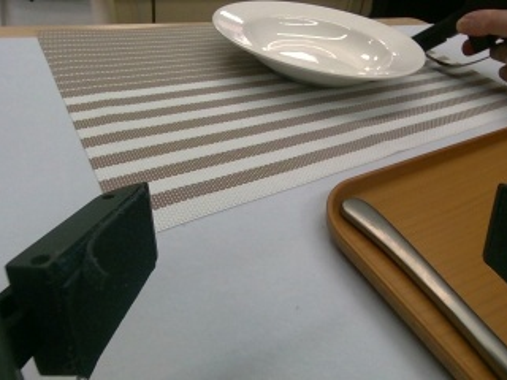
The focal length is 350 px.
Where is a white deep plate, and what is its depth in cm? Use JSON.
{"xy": [327, 46], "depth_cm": 39.9}
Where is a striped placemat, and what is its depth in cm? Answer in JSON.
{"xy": [195, 124], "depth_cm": 24.6}
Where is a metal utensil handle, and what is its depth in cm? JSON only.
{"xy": [358, 212], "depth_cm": 18.7}
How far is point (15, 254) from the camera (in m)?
0.148
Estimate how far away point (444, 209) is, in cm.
21.2
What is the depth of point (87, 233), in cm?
6.5
